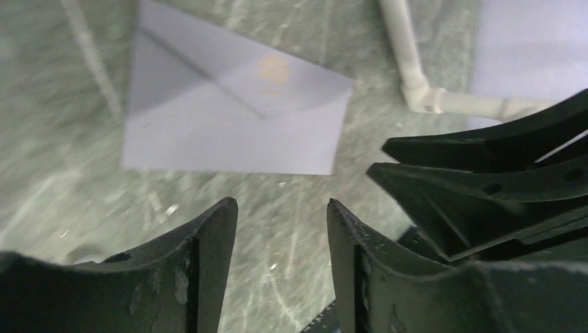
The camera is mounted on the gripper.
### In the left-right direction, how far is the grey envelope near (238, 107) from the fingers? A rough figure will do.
Left by 4 cm

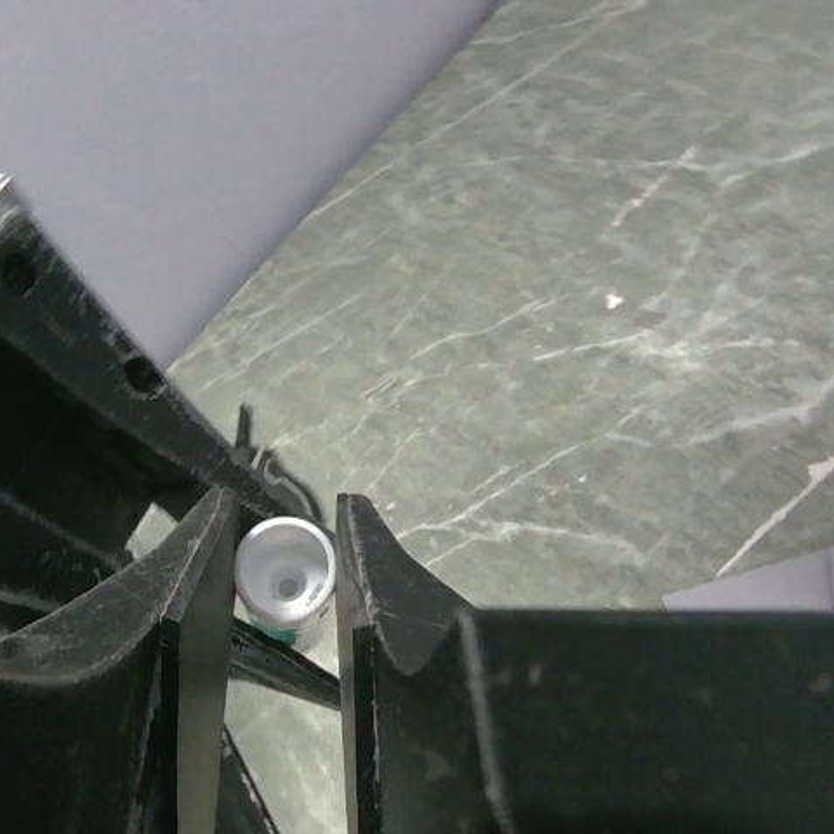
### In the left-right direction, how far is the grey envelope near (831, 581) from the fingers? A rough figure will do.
Right by 28 cm

